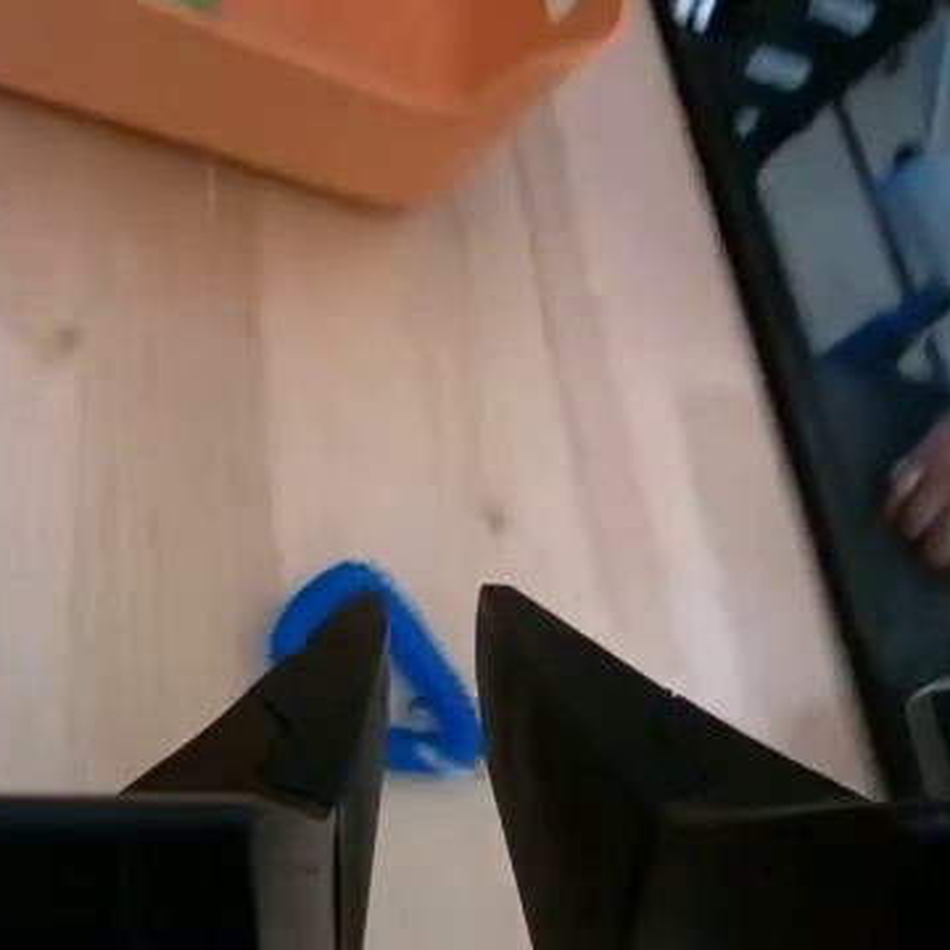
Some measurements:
Input: Can you tell me the distance from the gripper's fingers to the blue keychain? [millimeters] A rough figure will do.
Output: 94 millimeters
